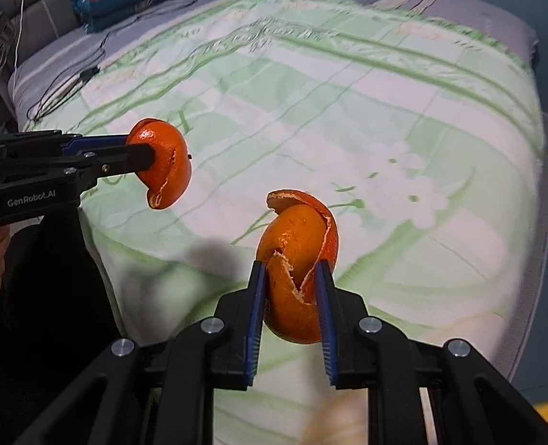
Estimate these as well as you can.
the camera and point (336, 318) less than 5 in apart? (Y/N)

Y

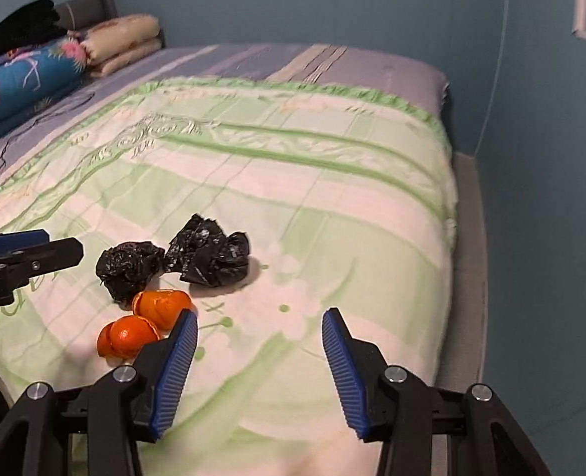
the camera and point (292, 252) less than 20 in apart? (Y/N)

Y

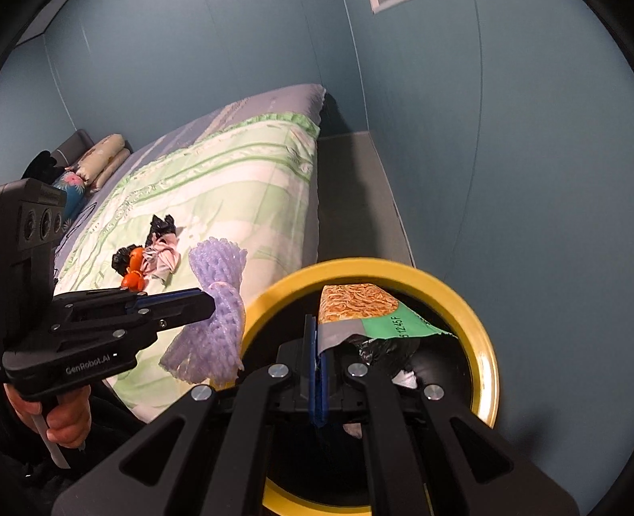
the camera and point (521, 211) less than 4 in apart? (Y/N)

N

